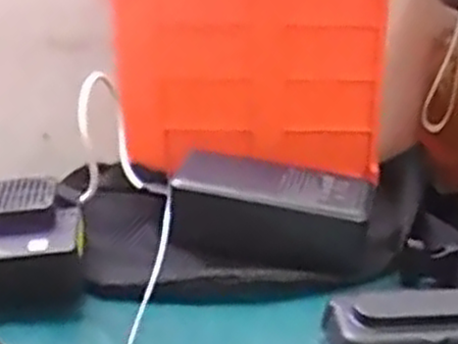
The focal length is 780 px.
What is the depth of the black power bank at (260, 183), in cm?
50.9
